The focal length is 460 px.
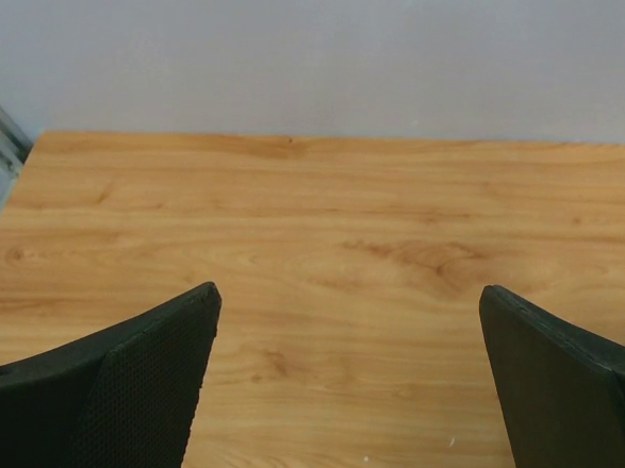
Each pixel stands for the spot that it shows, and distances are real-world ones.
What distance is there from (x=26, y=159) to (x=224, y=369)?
35.1cm

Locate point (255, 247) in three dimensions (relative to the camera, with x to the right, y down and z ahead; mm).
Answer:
(-52, 12, 427)

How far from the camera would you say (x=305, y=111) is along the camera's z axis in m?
0.459

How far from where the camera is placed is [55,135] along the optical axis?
0.517 meters

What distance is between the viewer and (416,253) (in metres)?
0.410

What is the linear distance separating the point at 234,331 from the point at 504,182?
0.953 ft

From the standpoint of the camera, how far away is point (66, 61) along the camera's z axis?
17.23 inches

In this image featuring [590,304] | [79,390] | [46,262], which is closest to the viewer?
[79,390]

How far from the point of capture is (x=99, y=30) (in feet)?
1.326

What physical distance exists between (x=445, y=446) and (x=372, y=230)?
191 mm

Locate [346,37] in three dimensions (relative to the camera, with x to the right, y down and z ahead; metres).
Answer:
(0.029, -0.165, 0.384)

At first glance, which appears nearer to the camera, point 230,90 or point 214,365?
point 214,365

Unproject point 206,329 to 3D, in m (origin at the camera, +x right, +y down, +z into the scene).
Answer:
(-0.032, 0.029, 0.142)

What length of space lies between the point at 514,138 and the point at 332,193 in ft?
0.657

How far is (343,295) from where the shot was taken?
39.6 cm

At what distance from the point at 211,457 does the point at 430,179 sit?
309 mm

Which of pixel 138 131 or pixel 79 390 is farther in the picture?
pixel 138 131

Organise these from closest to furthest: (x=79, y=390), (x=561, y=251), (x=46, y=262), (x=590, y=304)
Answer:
(x=79, y=390)
(x=590, y=304)
(x=561, y=251)
(x=46, y=262)

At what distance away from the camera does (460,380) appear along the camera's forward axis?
35.1 cm

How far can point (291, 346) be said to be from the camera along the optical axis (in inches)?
14.87

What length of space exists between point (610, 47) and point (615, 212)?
151 mm

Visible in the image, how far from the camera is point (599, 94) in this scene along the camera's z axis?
402 mm
